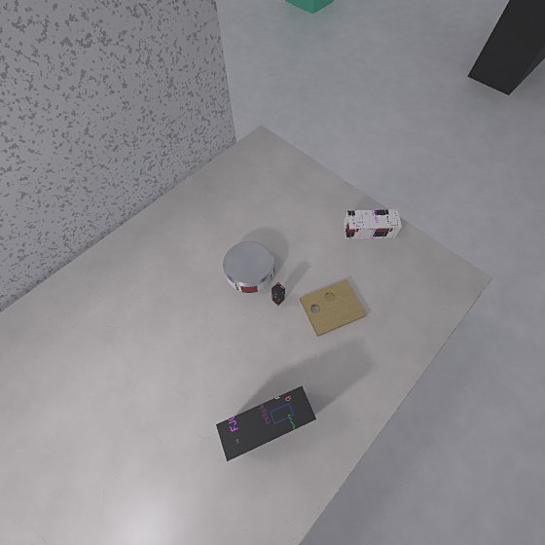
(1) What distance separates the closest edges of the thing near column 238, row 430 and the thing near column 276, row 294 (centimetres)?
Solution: approximately 14 centimetres
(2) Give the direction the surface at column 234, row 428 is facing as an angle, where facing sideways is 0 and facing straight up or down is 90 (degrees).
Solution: approximately 90 degrees
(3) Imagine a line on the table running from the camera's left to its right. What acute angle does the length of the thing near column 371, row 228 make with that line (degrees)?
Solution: approximately 1 degree
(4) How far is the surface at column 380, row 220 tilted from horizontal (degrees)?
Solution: approximately 0 degrees
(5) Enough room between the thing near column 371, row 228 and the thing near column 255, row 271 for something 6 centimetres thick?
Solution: yes
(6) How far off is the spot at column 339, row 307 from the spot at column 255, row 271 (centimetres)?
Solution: approximately 15 centimetres
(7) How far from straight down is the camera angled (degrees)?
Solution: approximately 26 degrees
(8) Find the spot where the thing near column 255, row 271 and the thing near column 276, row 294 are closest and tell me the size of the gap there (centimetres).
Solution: approximately 2 centimetres
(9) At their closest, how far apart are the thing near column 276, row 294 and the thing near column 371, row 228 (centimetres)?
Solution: approximately 16 centimetres
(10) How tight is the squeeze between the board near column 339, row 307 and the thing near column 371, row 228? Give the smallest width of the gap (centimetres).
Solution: approximately 8 centimetres
